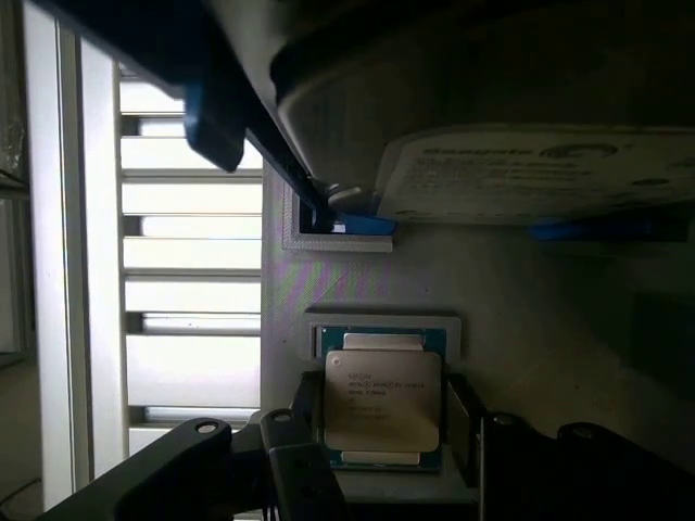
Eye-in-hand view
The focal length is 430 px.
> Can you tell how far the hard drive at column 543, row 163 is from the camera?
5.7 centimeters
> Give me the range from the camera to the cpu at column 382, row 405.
14.9 centimeters
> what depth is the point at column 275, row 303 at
16.6 centimeters
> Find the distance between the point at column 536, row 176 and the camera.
6.6 centimeters
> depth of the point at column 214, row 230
17.3 centimeters
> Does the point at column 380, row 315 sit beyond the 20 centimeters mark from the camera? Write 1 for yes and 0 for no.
0
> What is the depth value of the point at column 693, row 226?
12.4 centimeters
